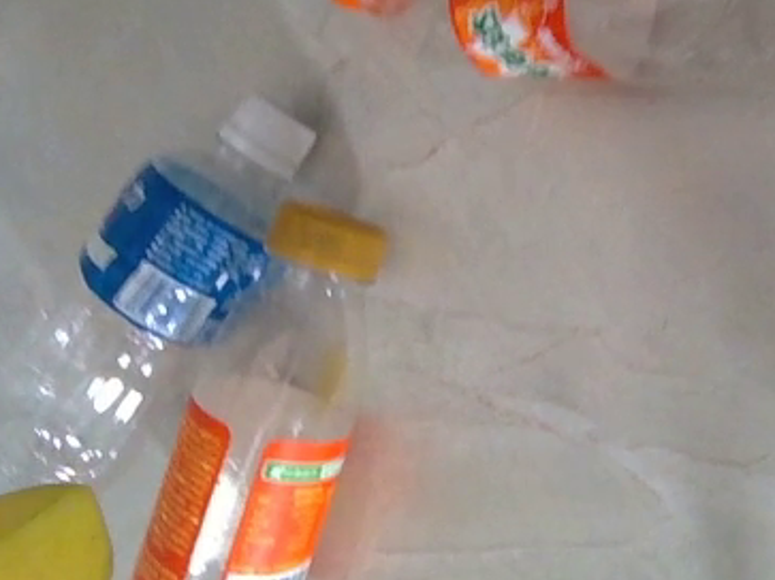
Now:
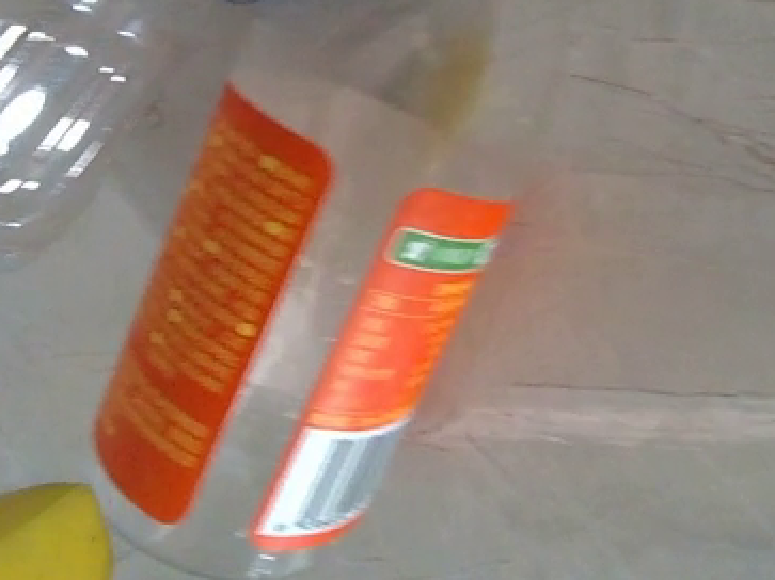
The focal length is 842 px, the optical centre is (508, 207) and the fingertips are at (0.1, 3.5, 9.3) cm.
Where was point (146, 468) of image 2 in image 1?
out of view
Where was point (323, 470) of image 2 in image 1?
out of view
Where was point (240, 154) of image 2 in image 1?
[192, 429]
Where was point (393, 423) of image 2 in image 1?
[284, 572]
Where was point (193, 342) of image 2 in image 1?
[171, 529]
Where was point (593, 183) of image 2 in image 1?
[404, 426]
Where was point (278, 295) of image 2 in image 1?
[209, 500]
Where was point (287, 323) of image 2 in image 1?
[215, 515]
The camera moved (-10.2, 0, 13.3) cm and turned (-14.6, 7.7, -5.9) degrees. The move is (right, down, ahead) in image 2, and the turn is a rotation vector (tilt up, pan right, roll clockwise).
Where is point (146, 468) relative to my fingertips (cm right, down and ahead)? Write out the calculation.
In image 1: out of view, so can't triangulate
Depth ≈ 14.8 cm
Right of the camera = (x − centre x) × depth ÷ focal length = (146 − 508) × 14.8 ÷ 842 = -6.4 cm
Down from the camera = (y − centre y) × depth ÷ focal length = (468 − 207) × 14.8 ÷ 842 = 4.6 cm
From the fingertips = (right, down, depth) − fingertips = (-6.4, 4.6, 14.8) − (0.1, 3.5, 9.3) = (-6.5, 1.1, 5.5) cm
Between the fingers? no
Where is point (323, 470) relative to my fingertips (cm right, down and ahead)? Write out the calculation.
In image 1: out of view, so can't triangulate
Depth ≈ 15.1 cm
Right of the camera = (x − centre x) × depth ÷ focal length = (323 − 508) × 15.1 ÷ 842 = -3.3 cm
Down from the camera = (y − centre y) × depth ÷ focal length = (470 − 207) × 15.1 ÷ 842 = 4.7 cm
From the fingertips = (right, down, depth) − fingertips = (-3.3, 4.7, 15.1) − (0.1, 3.5, 9.3) = (-3.4, 1.2, 5.8) cm
Between the fingers? no
